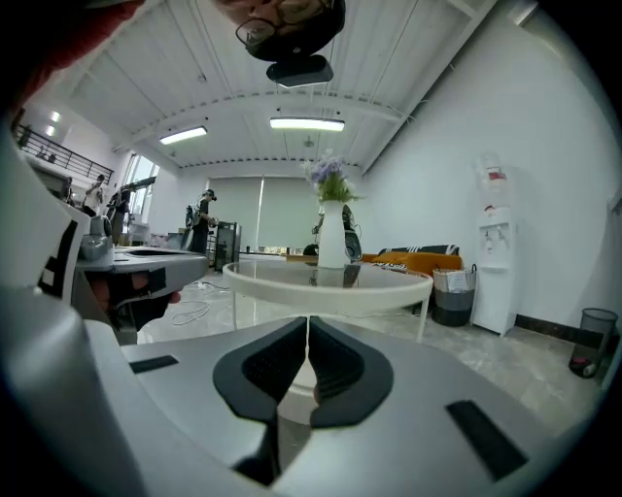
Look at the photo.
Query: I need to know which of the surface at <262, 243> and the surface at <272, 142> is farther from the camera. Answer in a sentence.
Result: The surface at <262, 243> is the more distant one.
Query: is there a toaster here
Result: Nope
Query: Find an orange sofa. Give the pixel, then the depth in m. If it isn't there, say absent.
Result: <428, 258>, 1.09 m
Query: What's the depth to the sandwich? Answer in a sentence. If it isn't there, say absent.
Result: absent
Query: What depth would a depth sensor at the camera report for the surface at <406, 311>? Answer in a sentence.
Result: It's about 1.16 m away.
